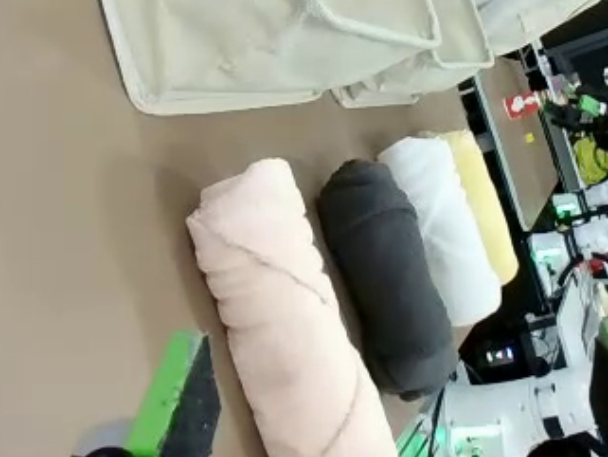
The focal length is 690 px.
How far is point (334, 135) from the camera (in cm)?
65.5
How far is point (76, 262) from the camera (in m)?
0.317
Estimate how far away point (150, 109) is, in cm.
40.9
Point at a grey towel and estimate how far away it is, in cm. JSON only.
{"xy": [368, 217], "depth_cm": 55.1}
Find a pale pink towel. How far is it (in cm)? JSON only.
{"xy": [309, 387], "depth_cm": 37.9}
